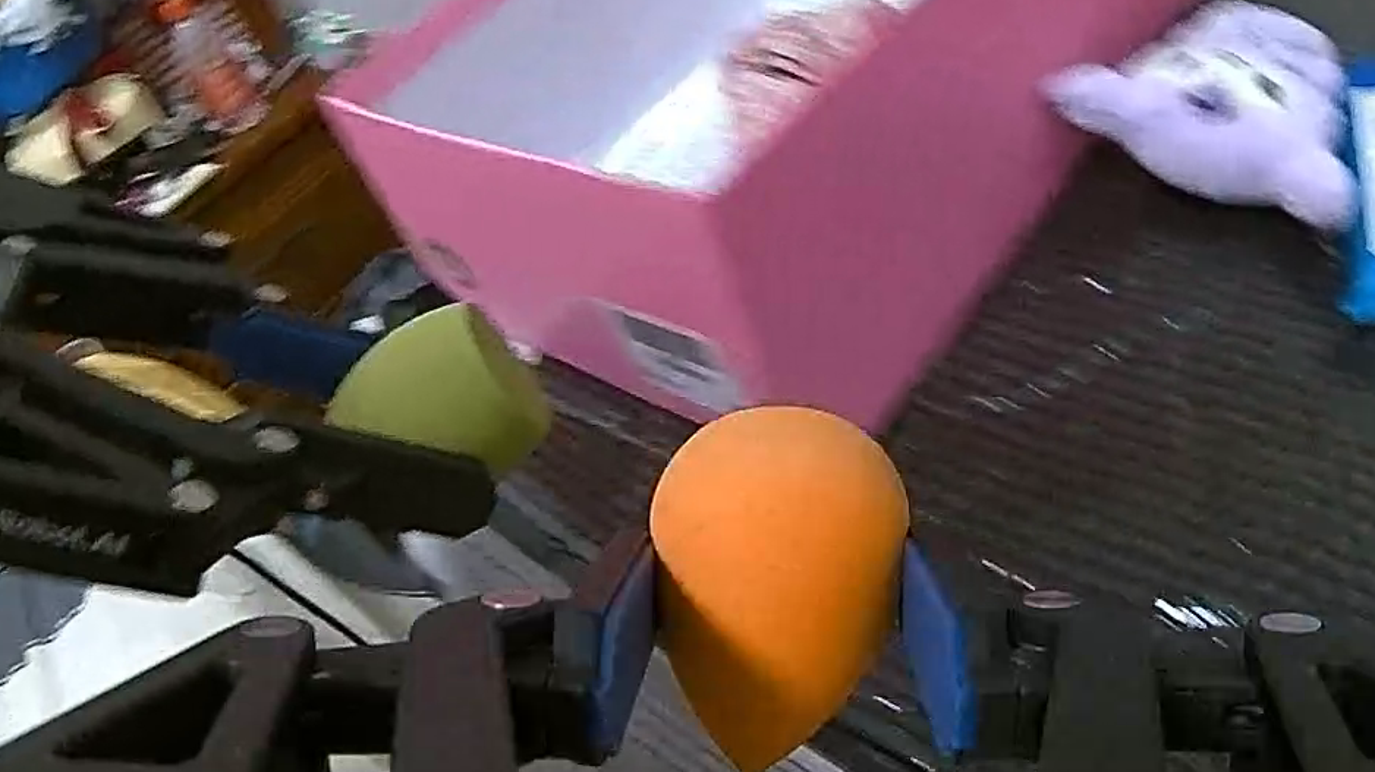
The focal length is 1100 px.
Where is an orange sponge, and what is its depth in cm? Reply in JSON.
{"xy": [773, 570], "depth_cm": 12.3}
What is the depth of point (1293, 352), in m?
0.30
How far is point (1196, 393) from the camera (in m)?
0.30
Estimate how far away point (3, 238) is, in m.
0.20
